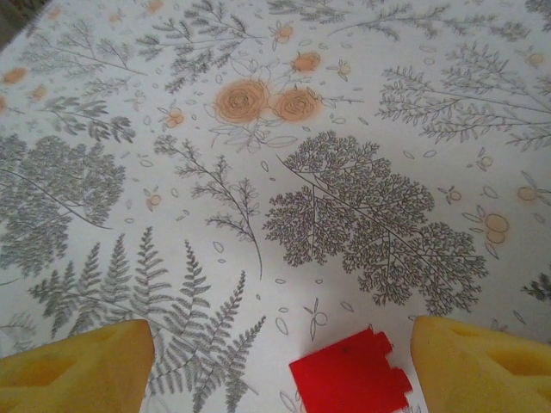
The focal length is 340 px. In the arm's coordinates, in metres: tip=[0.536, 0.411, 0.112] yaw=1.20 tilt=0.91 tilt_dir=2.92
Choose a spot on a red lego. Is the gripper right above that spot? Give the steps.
Red lego: pixel (350, 378)
Spot straight below the gripper: (315, 349)
Gap right in the image ≈ 0.016 m
Gap up in the image ≈ -0.012 m
Image right, in the arm's axes = (cos(yaw), sin(yaw)) = (cos(1.20), sin(1.20)) = (0.362, 0.932)
Image up, in the arm's axes = (-sin(yaw), cos(yaw)) = (-0.932, 0.362)
Move = gap right × image right + gap up × image up = 0.016 × (0.362, 0.932) + (-0.012) × (-0.932, 0.362) = (0.017, 0.011) m
Target = tip + move = (0.536, 0.411) + (0.017, 0.011) = (0.553, 0.422) m
Distance to move = √(0.017² + 0.011²) = 0.02025 m
Lined up (within 0.02 m)? 0.02025 ≥ 0.02, so no
